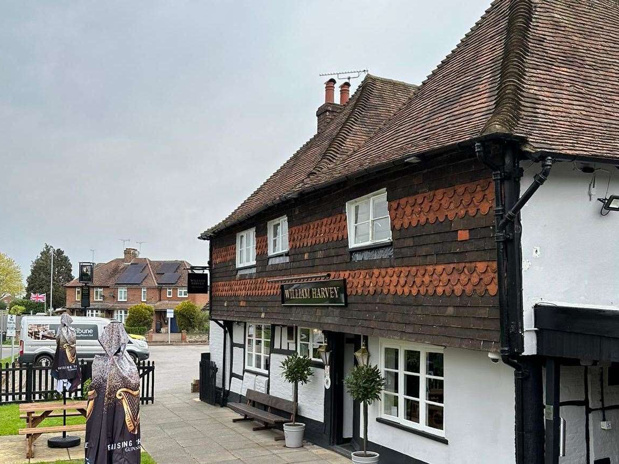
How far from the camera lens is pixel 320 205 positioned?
11.5m

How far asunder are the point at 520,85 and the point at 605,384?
155 inches

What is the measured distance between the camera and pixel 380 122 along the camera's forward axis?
46.2ft

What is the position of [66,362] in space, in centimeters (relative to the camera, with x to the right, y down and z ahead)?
(-482, 259, 1194)

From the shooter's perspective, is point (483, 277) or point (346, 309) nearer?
point (483, 277)

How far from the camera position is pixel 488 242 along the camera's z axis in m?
7.02

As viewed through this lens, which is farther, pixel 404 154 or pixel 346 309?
pixel 346 309

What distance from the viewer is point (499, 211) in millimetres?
6805

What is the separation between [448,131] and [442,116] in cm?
91

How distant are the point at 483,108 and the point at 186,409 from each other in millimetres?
12014

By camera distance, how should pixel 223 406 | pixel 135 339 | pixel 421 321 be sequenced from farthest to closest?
1. pixel 135 339
2. pixel 223 406
3. pixel 421 321

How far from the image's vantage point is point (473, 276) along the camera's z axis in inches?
284

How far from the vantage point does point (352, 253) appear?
10161 millimetres

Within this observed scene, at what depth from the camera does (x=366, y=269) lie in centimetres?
964

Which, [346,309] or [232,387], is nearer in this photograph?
[346,309]

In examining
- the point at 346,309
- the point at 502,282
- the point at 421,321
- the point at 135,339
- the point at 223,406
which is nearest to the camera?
the point at 502,282

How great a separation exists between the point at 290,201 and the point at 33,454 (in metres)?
6.73

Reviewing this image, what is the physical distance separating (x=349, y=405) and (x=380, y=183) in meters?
4.73

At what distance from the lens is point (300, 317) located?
11921 millimetres

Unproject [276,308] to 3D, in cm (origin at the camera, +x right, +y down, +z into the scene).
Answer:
(-71, 166, 1315)

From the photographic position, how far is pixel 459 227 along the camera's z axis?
751 centimetres

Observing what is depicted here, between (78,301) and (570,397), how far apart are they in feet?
195

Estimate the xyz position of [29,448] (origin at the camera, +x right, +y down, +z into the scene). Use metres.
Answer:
(-4.94, 3.83, 10.64)
